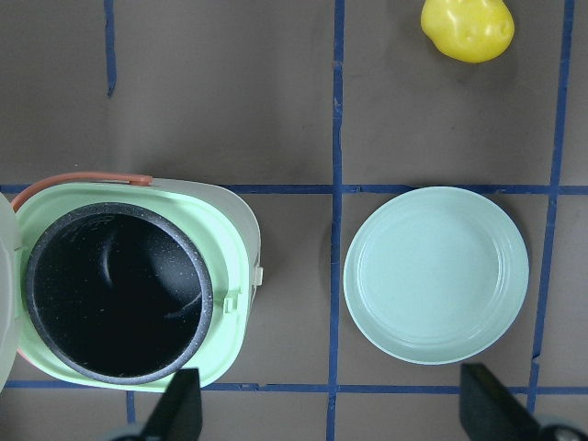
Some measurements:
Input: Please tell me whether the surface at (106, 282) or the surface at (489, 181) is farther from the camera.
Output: The surface at (489, 181).
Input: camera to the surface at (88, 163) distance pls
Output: 18.9 inches.
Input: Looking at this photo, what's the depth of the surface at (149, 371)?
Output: 12.4 inches.
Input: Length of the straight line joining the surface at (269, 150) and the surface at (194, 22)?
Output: 6.1 inches.
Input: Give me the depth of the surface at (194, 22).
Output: 17.9 inches.
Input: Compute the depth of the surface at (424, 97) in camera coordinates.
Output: 18.2 inches.
